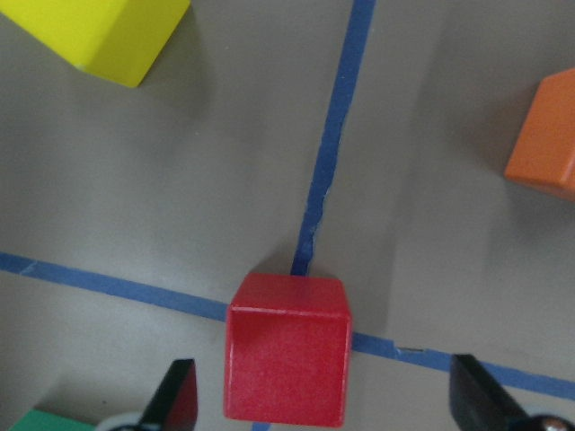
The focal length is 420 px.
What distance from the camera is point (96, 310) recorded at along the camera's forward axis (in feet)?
0.717

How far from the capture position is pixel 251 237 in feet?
0.683

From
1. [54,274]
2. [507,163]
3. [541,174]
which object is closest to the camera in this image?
[541,174]

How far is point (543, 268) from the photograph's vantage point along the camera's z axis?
20.2 centimetres

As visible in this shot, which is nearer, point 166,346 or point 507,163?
point 507,163

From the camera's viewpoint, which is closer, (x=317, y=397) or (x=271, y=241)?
(x=317, y=397)

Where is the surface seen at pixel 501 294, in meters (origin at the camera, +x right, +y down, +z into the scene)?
(0.104, 0.039, 0.205)

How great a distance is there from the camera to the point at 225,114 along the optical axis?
0.656 feet

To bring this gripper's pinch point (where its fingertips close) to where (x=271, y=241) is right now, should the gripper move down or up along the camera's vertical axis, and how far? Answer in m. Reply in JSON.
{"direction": "up", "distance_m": 0.045}

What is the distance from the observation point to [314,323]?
16.1cm

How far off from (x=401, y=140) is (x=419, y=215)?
0.122ft

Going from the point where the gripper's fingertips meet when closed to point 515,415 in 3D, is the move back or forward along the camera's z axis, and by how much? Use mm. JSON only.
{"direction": "back", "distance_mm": 51}

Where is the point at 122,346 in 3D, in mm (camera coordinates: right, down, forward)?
(-88, 69, 221)

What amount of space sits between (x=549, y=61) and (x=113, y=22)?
185 mm

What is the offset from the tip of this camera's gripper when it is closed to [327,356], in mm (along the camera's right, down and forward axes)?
(3, -3, 2)

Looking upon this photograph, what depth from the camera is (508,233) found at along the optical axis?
0.201 metres

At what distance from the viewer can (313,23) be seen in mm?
192

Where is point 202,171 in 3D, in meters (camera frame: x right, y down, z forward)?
(-0.042, -0.021, 0.205)

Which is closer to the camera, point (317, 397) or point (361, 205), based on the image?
point (317, 397)

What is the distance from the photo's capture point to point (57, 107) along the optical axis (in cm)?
20.4

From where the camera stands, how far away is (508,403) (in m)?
0.111

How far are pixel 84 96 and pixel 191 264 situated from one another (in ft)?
0.319

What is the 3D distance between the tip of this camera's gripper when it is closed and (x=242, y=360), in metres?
0.031

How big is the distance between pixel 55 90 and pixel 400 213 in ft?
0.584

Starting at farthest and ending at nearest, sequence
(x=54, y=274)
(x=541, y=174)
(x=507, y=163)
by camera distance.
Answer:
1. (x=54, y=274)
2. (x=507, y=163)
3. (x=541, y=174)

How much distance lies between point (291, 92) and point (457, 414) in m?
0.148

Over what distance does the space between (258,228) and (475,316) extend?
117 mm
